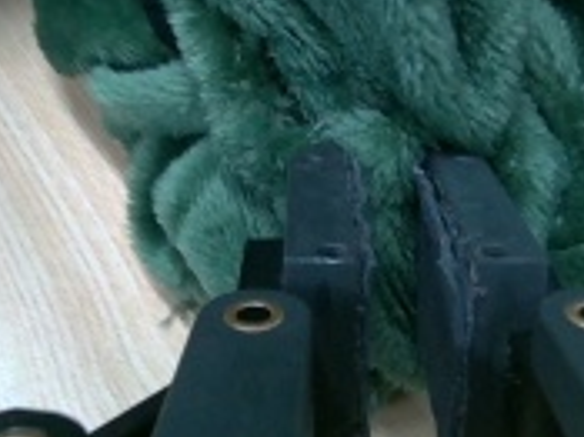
[request] For this image, determine the depth of pixel (75, 201). A rough figure will do.
[reply] Approximately 0.16 m.
[request] Given pixel (151, 35) and pixel (548, 155), return the one closer to the camera.
[reply] That's pixel (548, 155).
[request] pixel (358, 298) or pixel (158, 231) nearer to camera
[reply] Pixel (358, 298) is in front.
[request] Pixel (525, 78) or pixel (445, 205): which one is nearer the camera?
[reply] That's pixel (445, 205).
[request] what's the real distance pixel (548, 155) to pixel (358, 298)
A rough figure will do.
[reply] Around 0.05 m, point to point.
[request] Now find how far pixel (158, 231) is from pixel (525, 78). A rough figure will do.
[reply] That's roughly 0.07 m.
